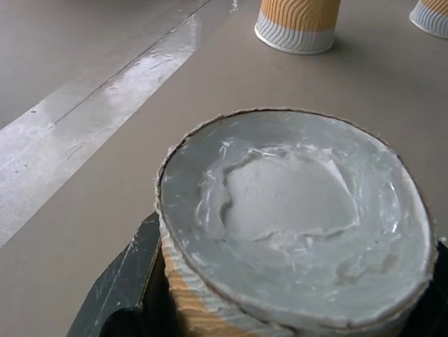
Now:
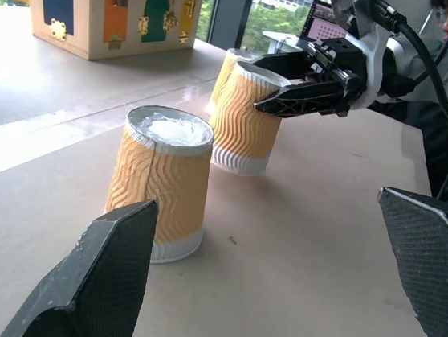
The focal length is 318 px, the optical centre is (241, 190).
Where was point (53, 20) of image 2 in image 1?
out of view
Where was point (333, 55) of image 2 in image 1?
out of view
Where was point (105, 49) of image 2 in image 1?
out of view
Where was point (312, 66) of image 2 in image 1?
out of view
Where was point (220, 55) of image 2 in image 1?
out of view
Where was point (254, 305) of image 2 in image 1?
out of view
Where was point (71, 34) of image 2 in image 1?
out of view
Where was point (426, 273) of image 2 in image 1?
on the gripper
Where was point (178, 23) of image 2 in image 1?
out of view
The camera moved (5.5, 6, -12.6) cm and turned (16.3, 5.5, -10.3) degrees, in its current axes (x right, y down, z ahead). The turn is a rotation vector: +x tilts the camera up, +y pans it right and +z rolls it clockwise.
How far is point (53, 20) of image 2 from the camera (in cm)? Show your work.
In image 1: out of view, so can't triangulate
Depth by eye: about 45.9 cm
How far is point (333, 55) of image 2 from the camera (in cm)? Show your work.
In image 1: out of view, so can't triangulate
Depth by eye: about 27.8 cm
